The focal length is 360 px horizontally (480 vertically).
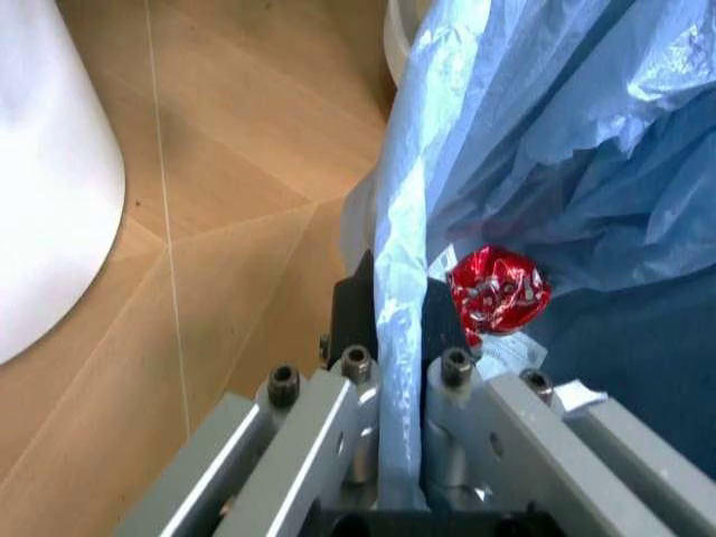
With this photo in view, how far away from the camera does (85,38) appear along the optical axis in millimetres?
558

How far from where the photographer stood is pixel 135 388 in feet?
1.329

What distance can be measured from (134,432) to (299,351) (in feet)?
0.616

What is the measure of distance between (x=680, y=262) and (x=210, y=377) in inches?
16.52

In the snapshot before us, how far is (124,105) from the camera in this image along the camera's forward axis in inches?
20.63

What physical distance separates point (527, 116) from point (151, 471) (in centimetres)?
42.3

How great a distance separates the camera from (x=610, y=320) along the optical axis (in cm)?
21.5

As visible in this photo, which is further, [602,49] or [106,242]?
[106,242]

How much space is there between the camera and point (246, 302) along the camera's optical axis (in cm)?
45.4

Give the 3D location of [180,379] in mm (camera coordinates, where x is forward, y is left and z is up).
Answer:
(415, 200, -95)

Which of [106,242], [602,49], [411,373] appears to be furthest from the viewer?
[106,242]

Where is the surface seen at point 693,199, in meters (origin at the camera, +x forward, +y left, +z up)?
(0.170, -0.160, 0.025)

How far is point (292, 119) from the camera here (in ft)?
1.829

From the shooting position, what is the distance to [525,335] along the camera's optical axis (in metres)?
0.252

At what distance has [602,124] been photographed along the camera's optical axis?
0.530ft

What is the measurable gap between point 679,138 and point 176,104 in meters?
0.574

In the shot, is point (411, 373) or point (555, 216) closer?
point (411, 373)

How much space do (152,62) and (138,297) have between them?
0.296 m

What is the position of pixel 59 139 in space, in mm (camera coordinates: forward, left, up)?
(328, 269, 89)

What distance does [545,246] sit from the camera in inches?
9.17

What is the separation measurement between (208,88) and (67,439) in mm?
392

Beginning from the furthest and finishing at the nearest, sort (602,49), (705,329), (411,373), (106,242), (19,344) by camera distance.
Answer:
1. (106,242)
2. (19,344)
3. (705,329)
4. (602,49)
5. (411,373)

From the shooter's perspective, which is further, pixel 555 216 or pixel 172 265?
pixel 172 265
